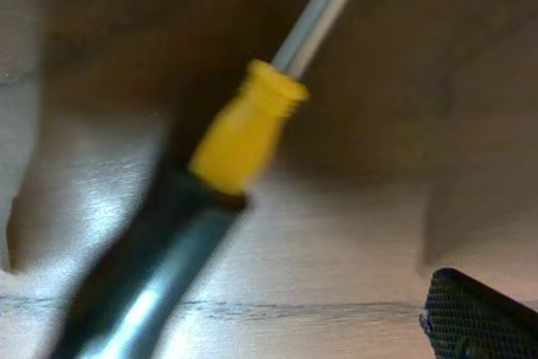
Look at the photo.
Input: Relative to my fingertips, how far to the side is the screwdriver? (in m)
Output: 0.014 to the left
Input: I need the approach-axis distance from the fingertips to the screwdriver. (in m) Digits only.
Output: 0.008
